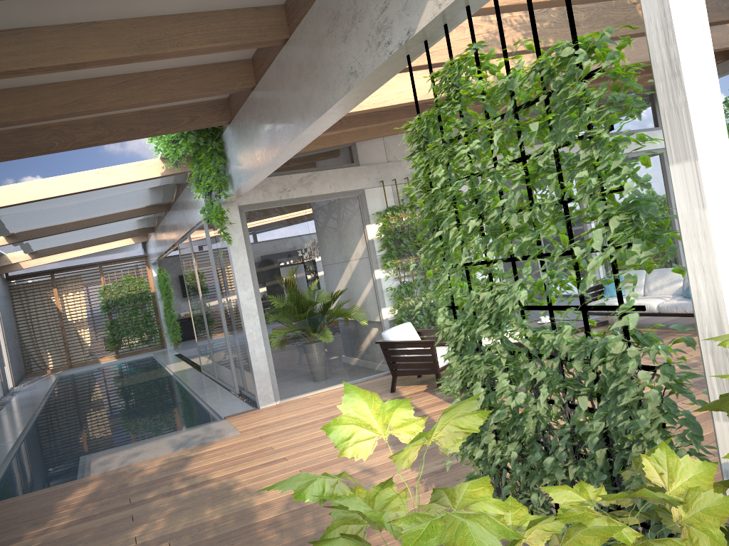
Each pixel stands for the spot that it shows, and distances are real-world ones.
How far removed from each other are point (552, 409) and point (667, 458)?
4.89 feet

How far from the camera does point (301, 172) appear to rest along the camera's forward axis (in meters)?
8.59

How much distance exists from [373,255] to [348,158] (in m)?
1.41

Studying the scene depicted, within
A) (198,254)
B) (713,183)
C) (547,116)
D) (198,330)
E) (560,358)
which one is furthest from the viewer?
(198,330)

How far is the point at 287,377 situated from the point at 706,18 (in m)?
7.17

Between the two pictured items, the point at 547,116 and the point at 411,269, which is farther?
the point at 411,269

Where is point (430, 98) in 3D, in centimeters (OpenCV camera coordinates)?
(71, -189, 682)

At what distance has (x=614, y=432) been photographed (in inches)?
92.1

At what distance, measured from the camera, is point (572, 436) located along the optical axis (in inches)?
103

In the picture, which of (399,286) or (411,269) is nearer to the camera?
(411,269)

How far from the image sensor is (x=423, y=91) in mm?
6797

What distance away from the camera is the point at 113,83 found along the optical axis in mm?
5332

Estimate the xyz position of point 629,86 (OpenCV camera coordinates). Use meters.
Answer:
(0.93, -0.66, 2.21)

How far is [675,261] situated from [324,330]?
668 centimetres

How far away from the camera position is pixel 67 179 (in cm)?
864

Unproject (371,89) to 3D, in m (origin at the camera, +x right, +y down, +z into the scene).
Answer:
(0.05, -1.15, 3.94)

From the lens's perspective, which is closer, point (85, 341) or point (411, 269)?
point (411, 269)

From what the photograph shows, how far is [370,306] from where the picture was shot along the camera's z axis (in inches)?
351

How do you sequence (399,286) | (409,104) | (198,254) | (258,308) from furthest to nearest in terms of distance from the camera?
(198,254), (399,286), (258,308), (409,104)

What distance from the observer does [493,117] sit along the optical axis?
111 inches

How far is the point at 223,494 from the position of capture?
511 cm

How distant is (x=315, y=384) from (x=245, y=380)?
50.6 inches

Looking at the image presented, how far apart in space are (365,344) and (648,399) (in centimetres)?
673
